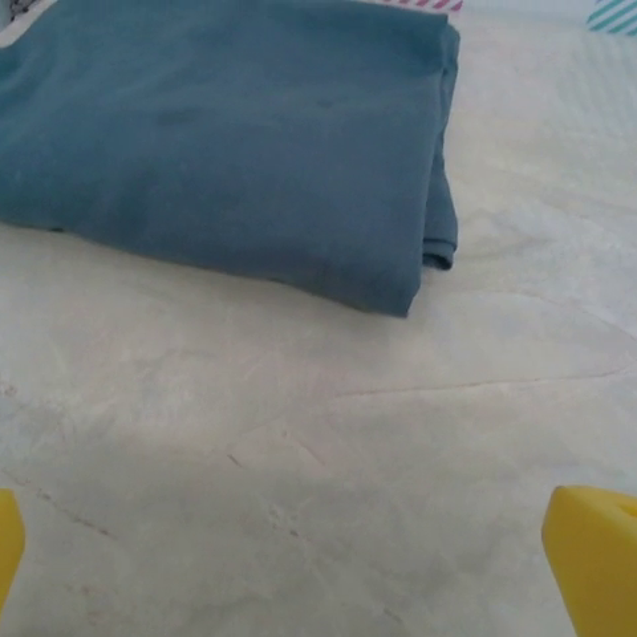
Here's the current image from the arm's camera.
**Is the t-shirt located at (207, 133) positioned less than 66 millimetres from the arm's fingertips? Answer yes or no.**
no

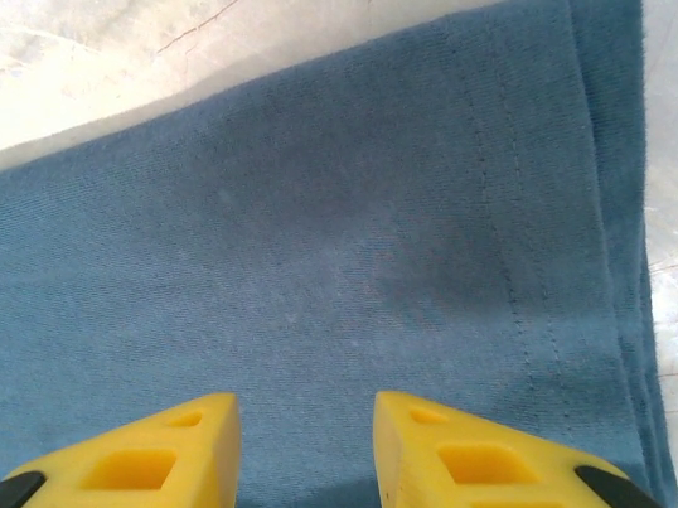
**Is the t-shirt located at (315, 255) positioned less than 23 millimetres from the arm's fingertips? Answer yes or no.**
no

